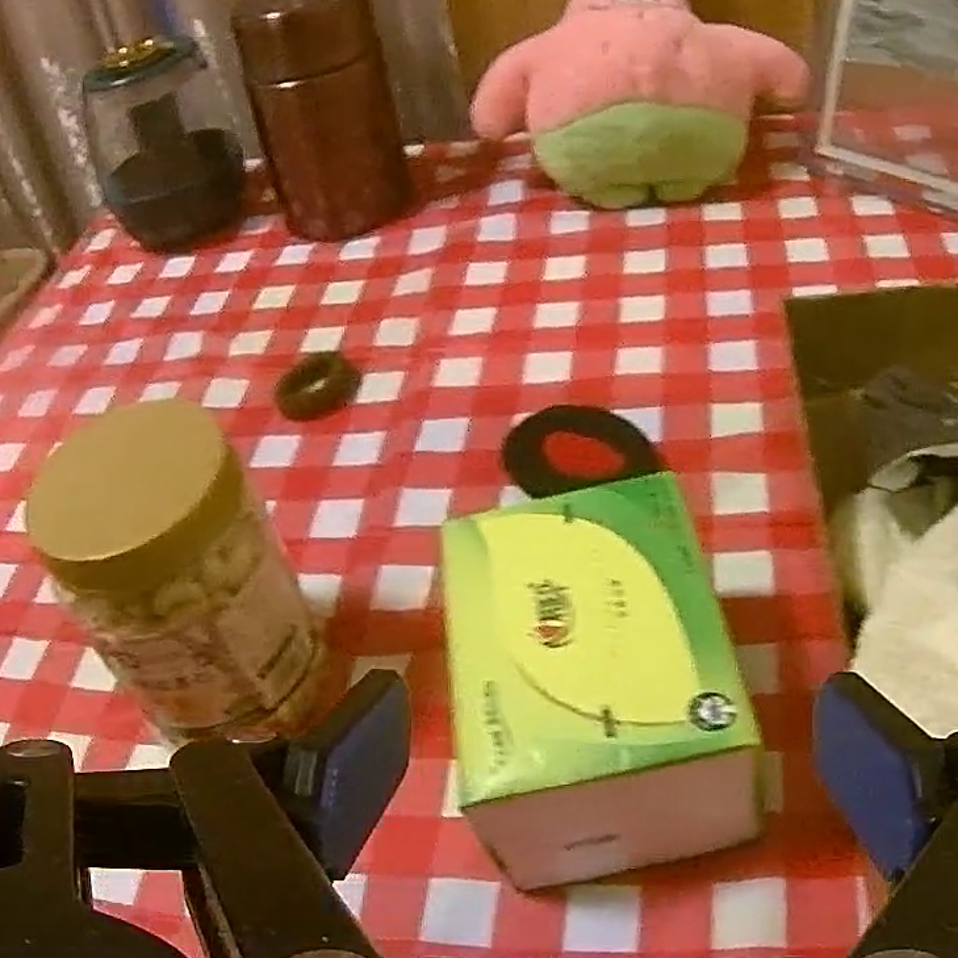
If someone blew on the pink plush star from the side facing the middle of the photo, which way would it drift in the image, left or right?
Right
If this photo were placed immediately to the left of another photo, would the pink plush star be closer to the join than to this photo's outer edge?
Yes
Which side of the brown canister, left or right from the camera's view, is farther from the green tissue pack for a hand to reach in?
Left
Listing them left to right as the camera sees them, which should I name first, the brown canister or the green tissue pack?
The brown canister
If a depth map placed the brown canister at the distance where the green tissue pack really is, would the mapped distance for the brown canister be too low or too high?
Too low
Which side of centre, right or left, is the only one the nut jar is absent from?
Right
